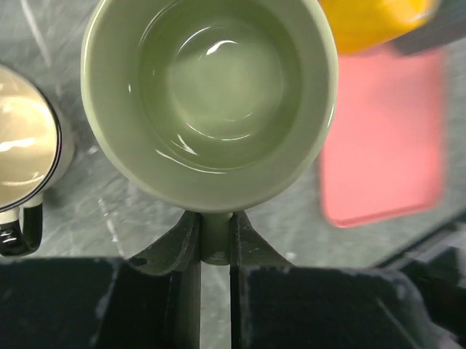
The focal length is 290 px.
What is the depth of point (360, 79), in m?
0.366
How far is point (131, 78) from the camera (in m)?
0.117
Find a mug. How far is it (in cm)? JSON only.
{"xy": [209, 94], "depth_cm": 13.2}
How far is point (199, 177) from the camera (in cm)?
12.0
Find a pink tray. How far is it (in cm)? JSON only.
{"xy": [382, 156], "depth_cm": 38.8}
